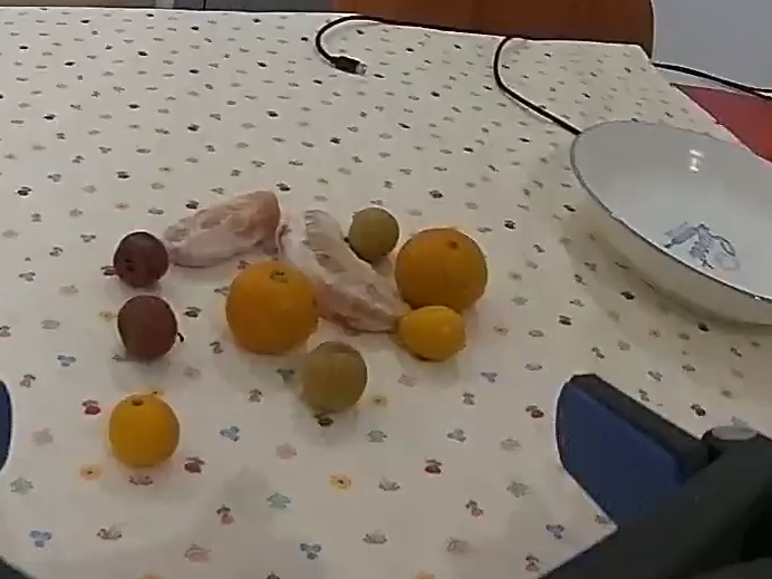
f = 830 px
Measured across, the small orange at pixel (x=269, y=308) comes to 3.7 cm.
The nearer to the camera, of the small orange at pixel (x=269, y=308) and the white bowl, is the small orange.
